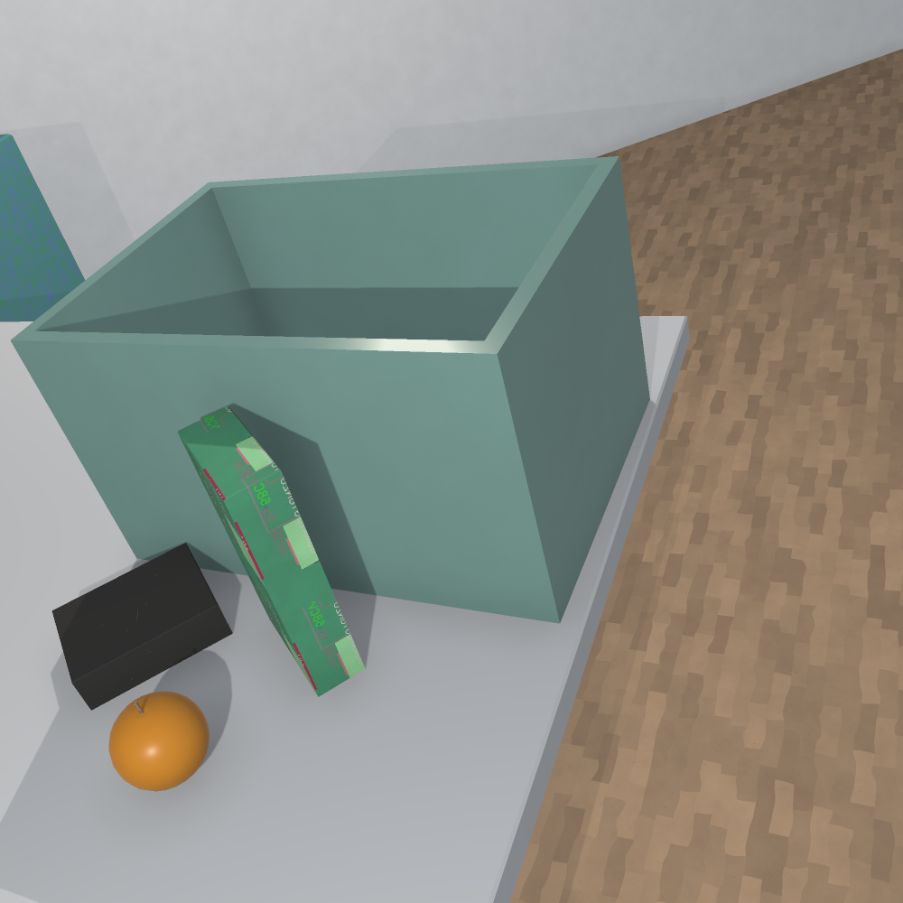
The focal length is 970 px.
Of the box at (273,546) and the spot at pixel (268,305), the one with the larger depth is the spot at pixel (268,305).
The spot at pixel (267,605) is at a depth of 66.5cm.
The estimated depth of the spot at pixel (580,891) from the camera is 129.0cm.
